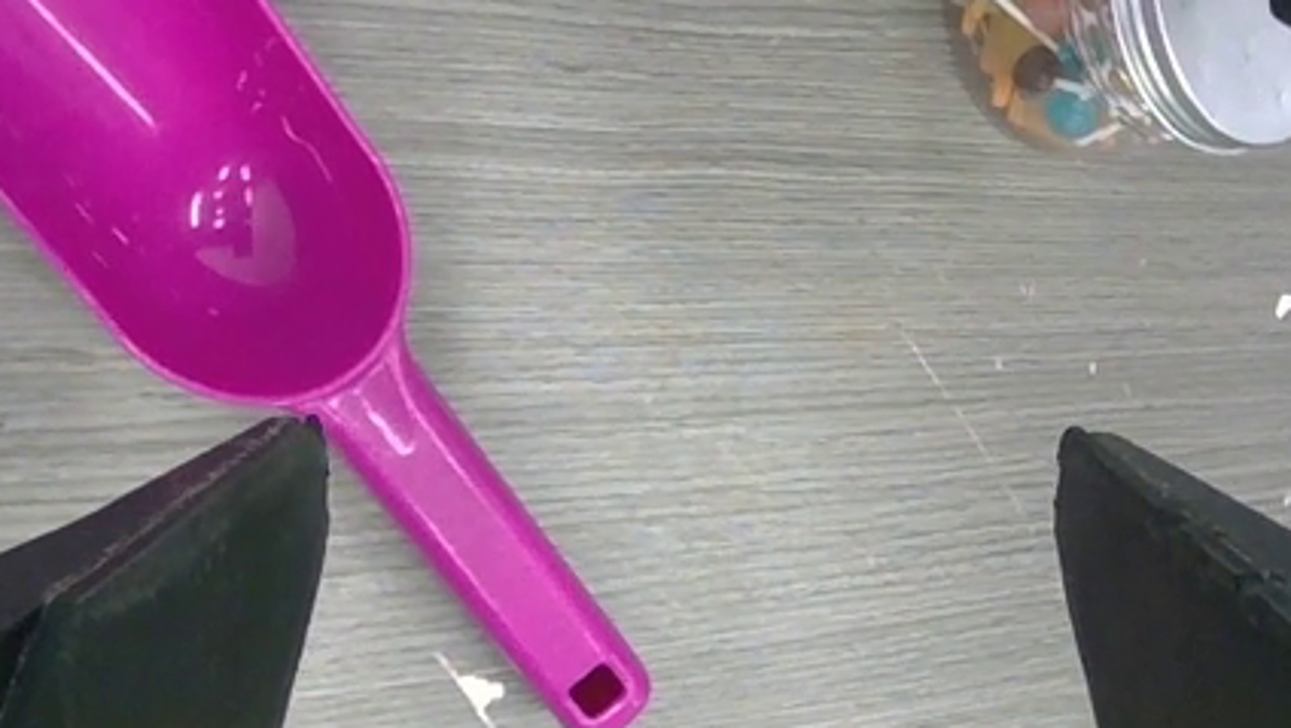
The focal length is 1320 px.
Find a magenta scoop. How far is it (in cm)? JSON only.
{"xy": [86, 41], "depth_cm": 23.2}
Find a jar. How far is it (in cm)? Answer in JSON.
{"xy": [1125, 41], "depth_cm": 30.8}
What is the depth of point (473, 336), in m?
0.306
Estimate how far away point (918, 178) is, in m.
0.359
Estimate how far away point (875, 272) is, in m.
0.354
